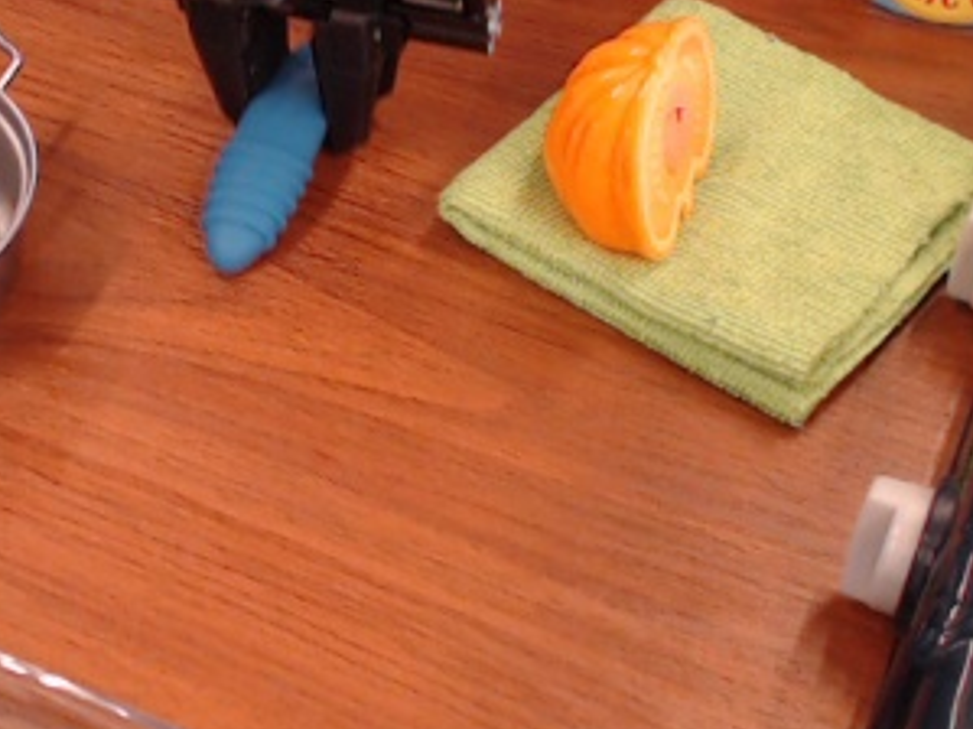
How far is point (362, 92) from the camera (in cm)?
48.3
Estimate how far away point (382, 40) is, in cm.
47.3
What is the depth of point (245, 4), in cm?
48.8
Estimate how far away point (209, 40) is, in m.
0.490
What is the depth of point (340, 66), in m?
0.479
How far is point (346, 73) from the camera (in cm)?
48.0
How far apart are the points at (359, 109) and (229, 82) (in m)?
0.035
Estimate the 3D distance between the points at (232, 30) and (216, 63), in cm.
1.4
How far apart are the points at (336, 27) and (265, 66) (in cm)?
4.6
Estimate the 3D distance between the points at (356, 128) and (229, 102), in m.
0.035
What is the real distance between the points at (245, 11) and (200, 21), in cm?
1.2
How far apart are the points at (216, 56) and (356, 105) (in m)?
0.037
